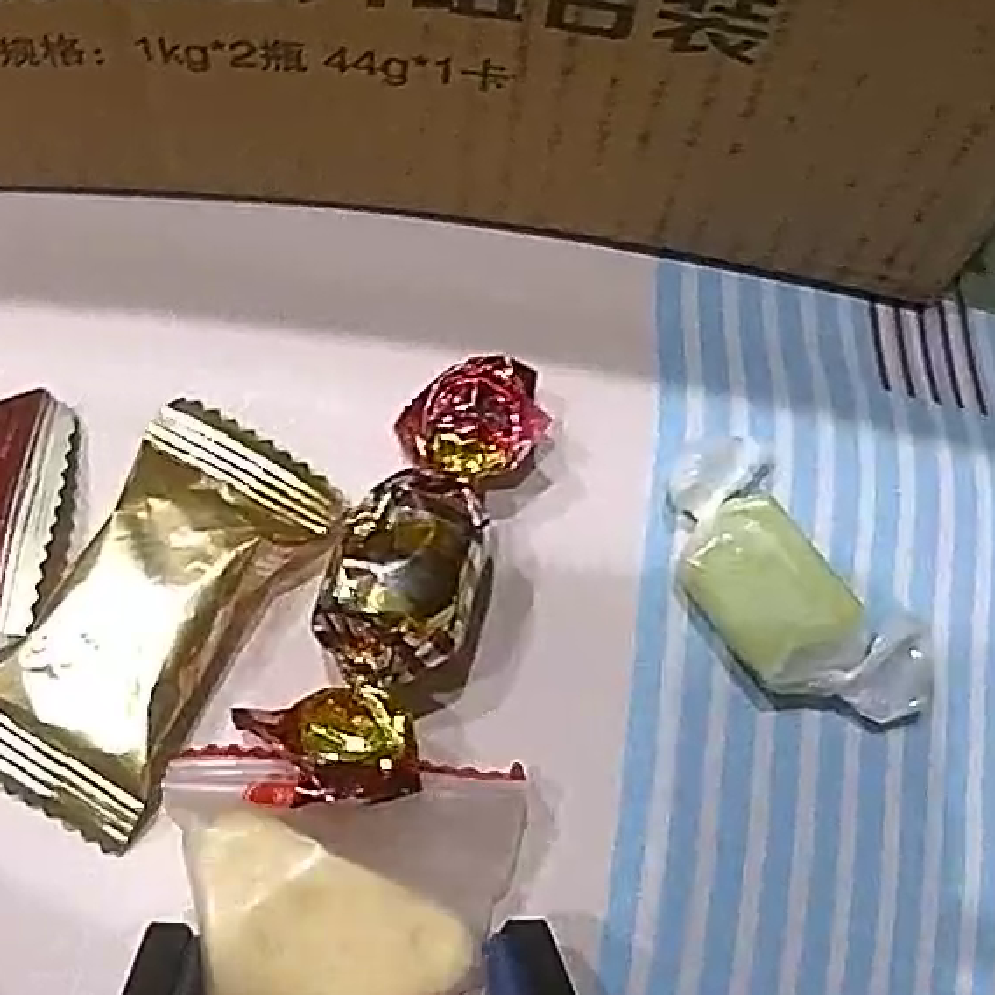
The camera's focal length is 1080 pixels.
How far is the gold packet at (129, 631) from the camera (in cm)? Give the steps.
True span ~ 5.6 cm
Edges: (22, 797), (257, 436)
Span in pixels = sqrt((257 - 22)**2 + (797 - 436)**2) = 431 px
Depth = focal length * true span / span in pixels = 1080 * 5.6 / 431 = 14.0 cm
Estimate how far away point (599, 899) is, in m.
0.129
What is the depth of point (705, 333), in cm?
15.2
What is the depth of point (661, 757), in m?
0.134
